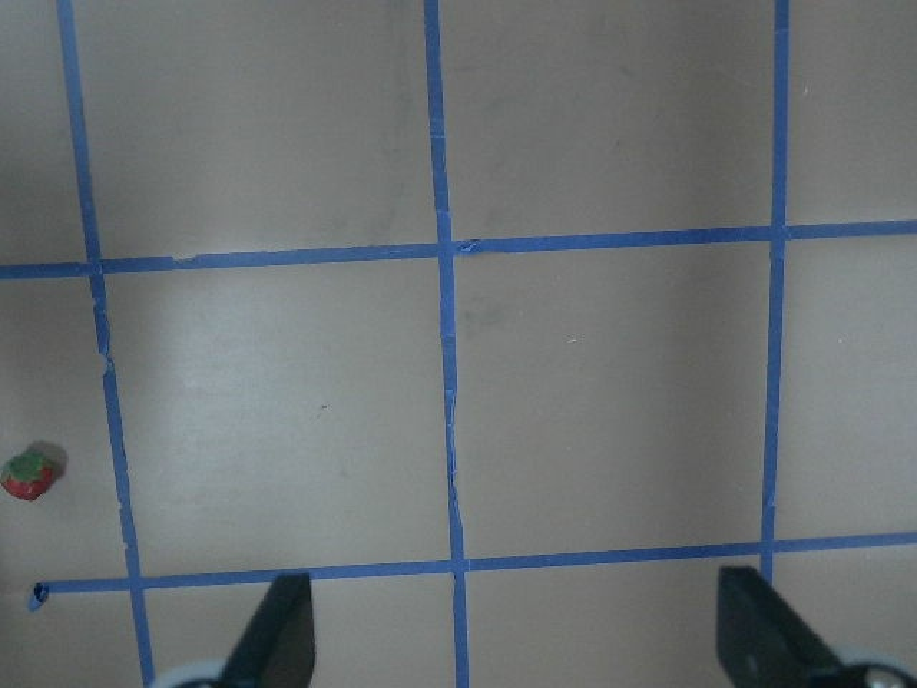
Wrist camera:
[INFO] the small red green-capped strawberry at (26, 476) L-R distance from jaws: left: 32.0 cm
[INFO] gripper advance to level with the small red green-capped strawberry at (26, 476): 29.5 cm
